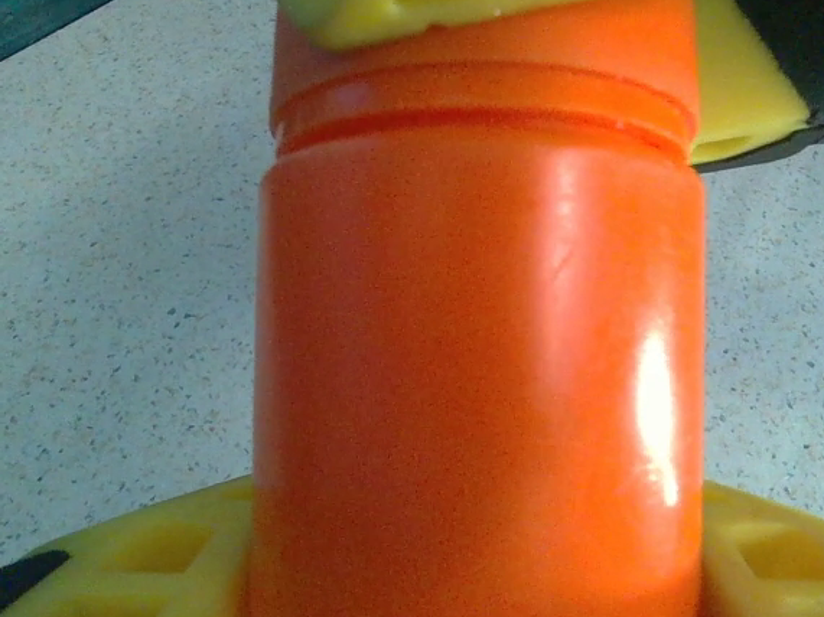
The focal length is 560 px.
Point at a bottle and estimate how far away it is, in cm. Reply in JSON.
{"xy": [476, 351], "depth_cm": 5.1}
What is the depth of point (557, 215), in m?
0.05
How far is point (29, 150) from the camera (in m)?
0.35
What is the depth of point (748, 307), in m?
0.31
